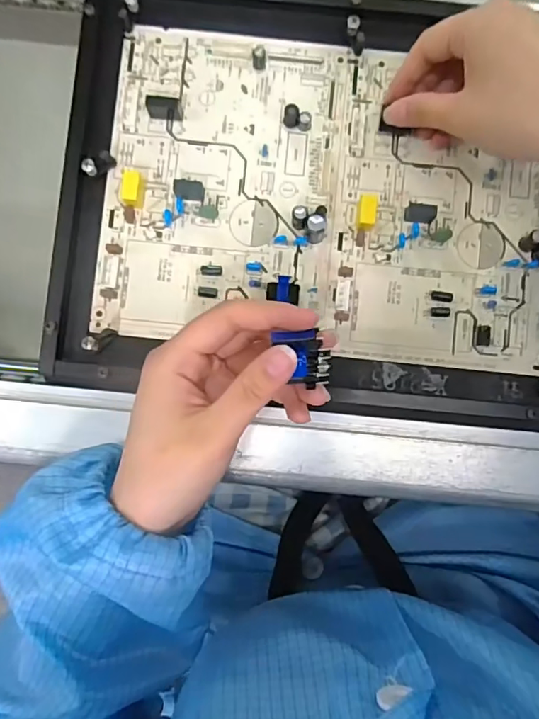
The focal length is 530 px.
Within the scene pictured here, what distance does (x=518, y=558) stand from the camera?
45.3 centimetres

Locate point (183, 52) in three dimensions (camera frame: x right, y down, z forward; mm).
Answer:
(-55, -198, 346)

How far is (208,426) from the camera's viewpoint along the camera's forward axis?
23.3 cm

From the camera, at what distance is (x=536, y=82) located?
0.838ft

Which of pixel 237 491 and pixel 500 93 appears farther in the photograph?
pixel 237 491

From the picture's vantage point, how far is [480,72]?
0.269 metres

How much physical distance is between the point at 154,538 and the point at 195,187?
0.213m

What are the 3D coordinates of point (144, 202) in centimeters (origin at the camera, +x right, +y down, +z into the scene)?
(-7.9, -9.9, 33.8)

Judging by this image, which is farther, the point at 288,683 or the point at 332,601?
the point at 332,601

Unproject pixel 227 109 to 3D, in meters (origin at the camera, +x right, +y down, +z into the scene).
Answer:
(-0.027, -0.160, 0.343)

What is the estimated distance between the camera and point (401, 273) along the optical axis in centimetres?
33.2

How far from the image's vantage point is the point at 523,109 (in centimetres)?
26.2

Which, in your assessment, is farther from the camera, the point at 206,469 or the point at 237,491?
the point at 237,491

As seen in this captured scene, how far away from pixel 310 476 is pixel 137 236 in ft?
0.605

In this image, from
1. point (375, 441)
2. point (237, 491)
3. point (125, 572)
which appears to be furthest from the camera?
point (237, 491)

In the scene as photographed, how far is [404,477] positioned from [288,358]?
0.137 m

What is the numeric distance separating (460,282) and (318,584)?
0.267 meters

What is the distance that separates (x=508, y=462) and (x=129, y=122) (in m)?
0.317

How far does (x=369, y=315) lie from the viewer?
0.330 metres

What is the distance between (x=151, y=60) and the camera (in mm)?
346

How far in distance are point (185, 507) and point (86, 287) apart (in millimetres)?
165

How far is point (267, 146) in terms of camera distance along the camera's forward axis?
34.0 cm

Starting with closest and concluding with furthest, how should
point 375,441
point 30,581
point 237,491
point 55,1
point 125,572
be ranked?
point 125,572, point 30,581, point 375,441, point 55,1, point 237,491
